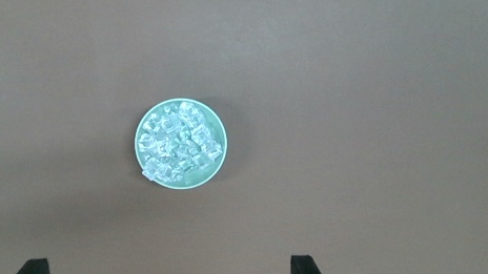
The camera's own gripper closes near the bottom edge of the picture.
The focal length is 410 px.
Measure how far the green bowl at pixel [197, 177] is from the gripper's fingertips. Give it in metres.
0.446

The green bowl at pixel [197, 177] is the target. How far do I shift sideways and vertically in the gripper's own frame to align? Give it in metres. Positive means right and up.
0.014, -0.084

